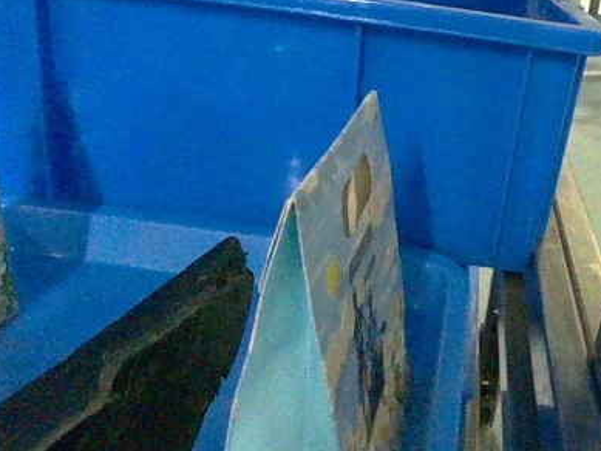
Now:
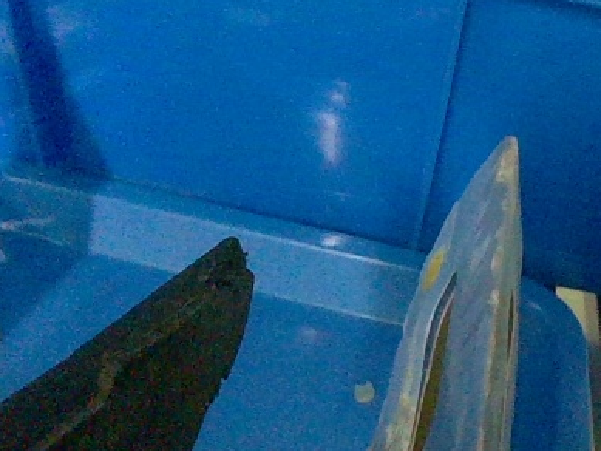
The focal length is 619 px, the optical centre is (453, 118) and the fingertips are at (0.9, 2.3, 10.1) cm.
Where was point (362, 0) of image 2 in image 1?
[290, 46]
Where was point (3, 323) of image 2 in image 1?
[21, 302]
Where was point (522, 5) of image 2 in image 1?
[399, 40]
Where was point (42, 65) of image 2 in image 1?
[59, 122]
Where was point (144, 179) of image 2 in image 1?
[132, 202]
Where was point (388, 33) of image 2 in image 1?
[309, 68]
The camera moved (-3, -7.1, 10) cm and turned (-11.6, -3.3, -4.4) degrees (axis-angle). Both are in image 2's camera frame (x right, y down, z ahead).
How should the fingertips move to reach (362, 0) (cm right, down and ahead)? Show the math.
In image 1: (290, 46)
Lens distortion: small
With the camera's turn undone = (290, 46) rotated by (11.6, 3.3, 4.4) degrees = (332, -96)
Shift in y = -96 - 0 = -96 px
Pixels from centre = -96 - 118 = -214 px
Depth = (focal length * move down - pixels from centre * move ahead) / shift = (619 * (-7.1) - (-214) * 10) / (-96) = (-4394.9 - (-2140)) / (-96) = -2254.9 / (-96) = 23.5 cm
Right of the camera = (x - centre x) * depth / focal length = (362 - 453) * 23.5 / 619 = -3.5 cm
Down from the camera = (y - centre y) * depth / focal length = (0 - 118) * 23.5 / 619 = -4.5 cm
From the fingertips = (right, down, depth) - fingertips = (-3.5, -4.5, 23.5) - (0.9, 2.3, 10.1) = (-4.4, -6.8, 13.4) cm
Between the fingers? no
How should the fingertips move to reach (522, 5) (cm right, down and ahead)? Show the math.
In image 1: (399, 40)
Lens distortion: small
With the camera's turn undone = (399, 40) rotated by (11.6, 3.3, 4.4) degrees = (445, -95)
Shift in y = -95 - 5 = -100 px
Pixels from centre = -95 - 118 = -213 px
Depth = (focal length * move down - pixels from centre * move ahead) / shift = (619 * (-7.1) - (-213) * 10) / (-100) = (-4394.9 - (-2130)) / (-100) = -2264.9 / (-100) = 22.6 cm
Right of the camera = (x - centre x) * depth / focal length = (522 - 453) * 22.6 / 619 = 2.5 cm
Down from the camera = (y - centre y) * depth / focal length = (5 - 118) * 22.6 / 619 = -4.1 cm
From the fingertips = (right, down, depth) - fingertips = (2.5, -4.1, 22.6) - (0.9, 2.3, 10.1) = (1.6, -6.4, 12.5) cm
Between the fingers? no
